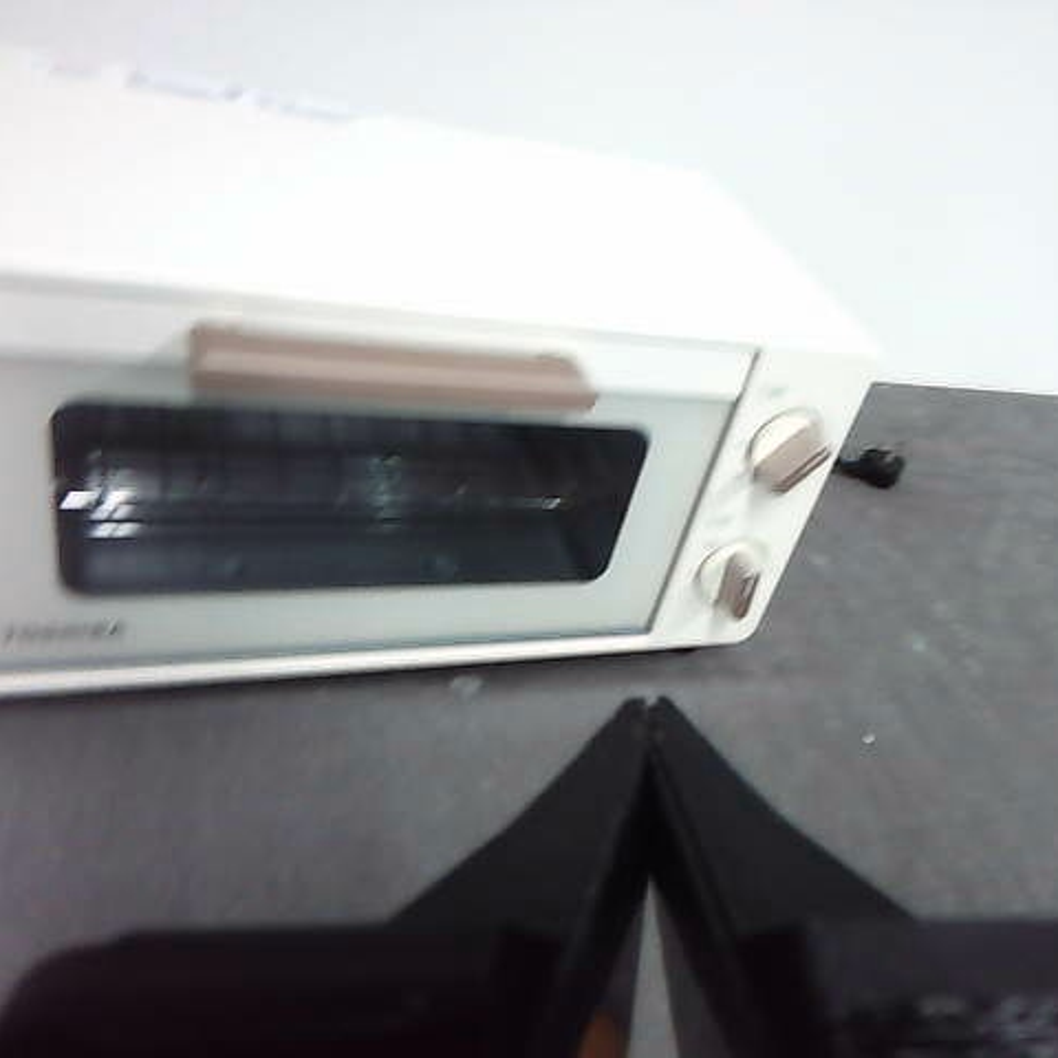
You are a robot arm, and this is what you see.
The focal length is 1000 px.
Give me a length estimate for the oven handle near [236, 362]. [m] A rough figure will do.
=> It's 0.13 metres long.
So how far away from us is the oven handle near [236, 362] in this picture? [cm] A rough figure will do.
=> That's 31 centimetres.
